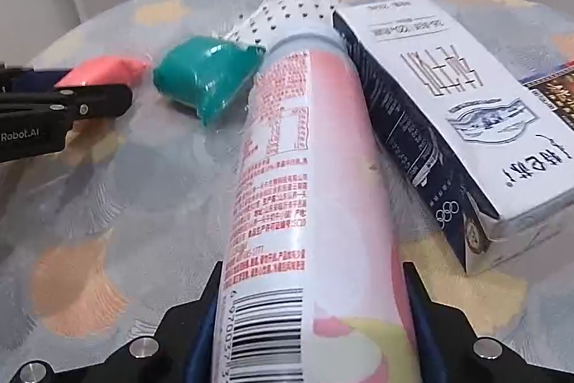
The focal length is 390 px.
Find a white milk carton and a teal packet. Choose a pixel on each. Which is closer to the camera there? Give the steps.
White milk carton: at (492, 161), depth ~ 11.5 cm
Teal packet: at (204, 72), depth ~ 17.4 cm
Compare the depths: 11.5 < 17.4
Closer to the camera: white milk carton
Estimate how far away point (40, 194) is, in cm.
16.3
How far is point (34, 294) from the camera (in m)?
0.13
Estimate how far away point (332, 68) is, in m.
0.14
